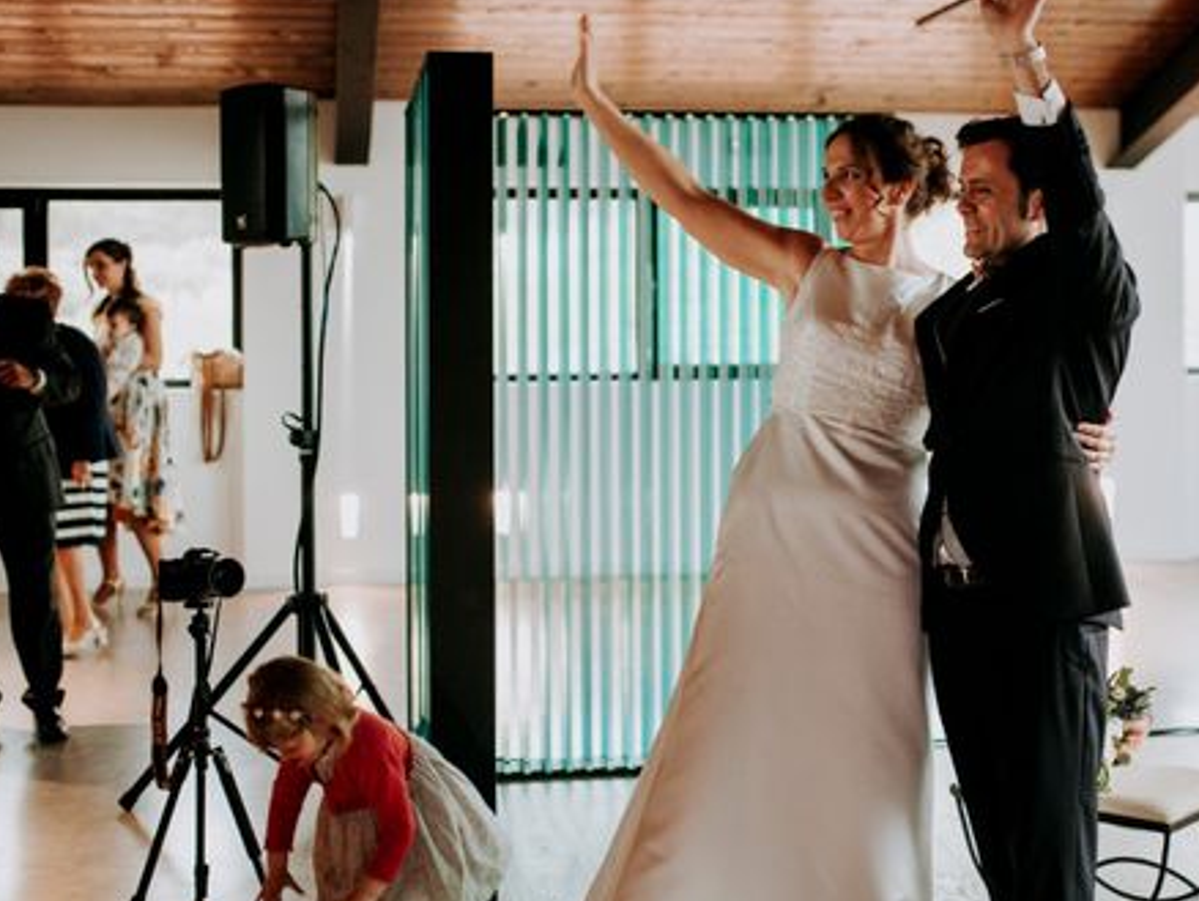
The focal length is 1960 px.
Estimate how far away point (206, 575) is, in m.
4.312
